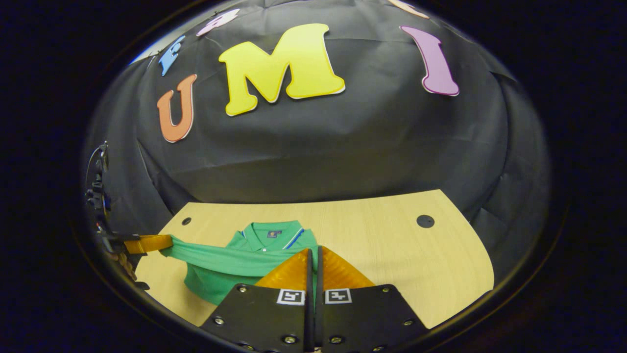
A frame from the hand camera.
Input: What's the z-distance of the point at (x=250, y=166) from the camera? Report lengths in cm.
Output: about 45.4 cm
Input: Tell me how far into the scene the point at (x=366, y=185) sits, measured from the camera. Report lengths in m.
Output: about 0.455 m
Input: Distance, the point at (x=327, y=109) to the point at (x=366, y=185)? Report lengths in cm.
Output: about 26.8 cm
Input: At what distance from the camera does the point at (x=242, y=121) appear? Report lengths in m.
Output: about 0.392 m
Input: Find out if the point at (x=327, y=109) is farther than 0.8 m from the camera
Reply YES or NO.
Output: NO
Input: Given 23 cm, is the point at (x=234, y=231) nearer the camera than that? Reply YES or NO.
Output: NO
